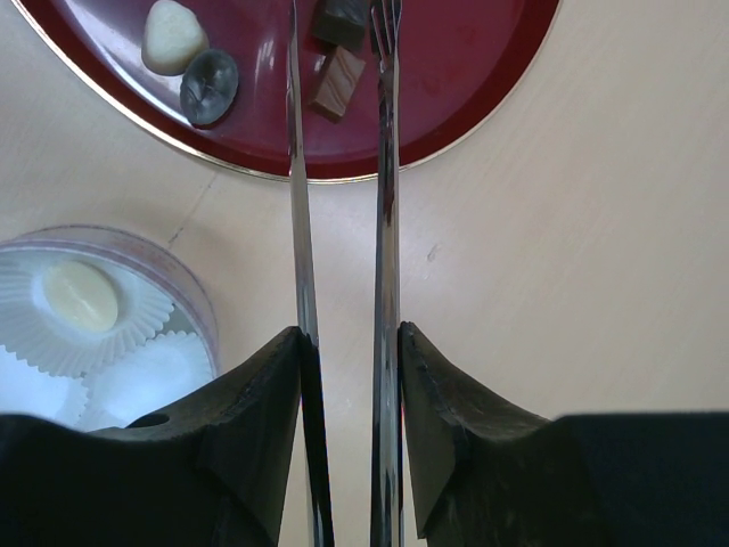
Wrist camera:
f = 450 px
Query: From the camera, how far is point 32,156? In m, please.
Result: Somewhere near 0.218 m.
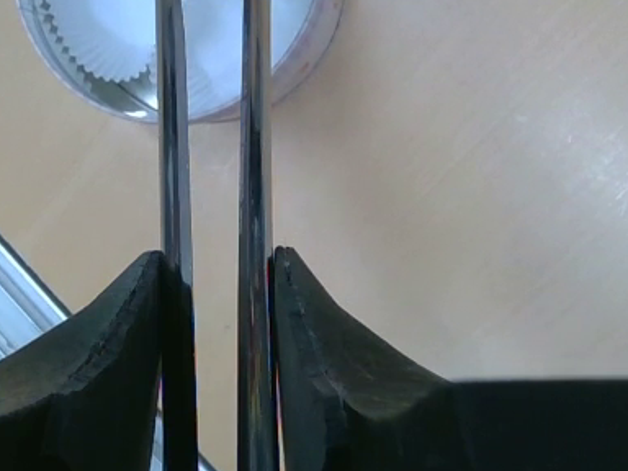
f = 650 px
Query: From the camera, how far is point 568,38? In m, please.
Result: Somewhere near 0.281 m.
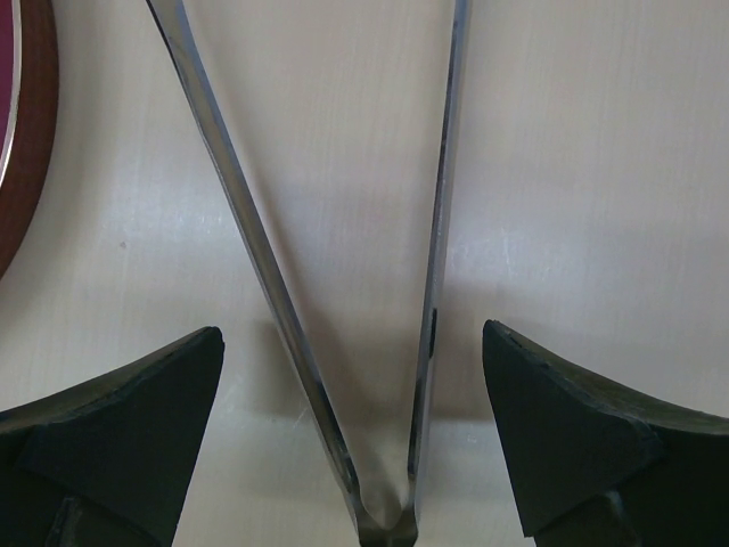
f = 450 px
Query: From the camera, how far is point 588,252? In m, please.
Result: Somewhere near 0.158 m.
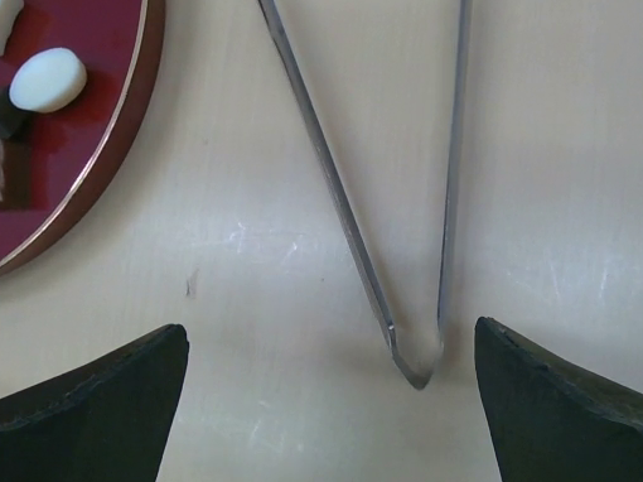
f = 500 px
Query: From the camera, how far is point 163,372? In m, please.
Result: Somewhere near 0.130 m.
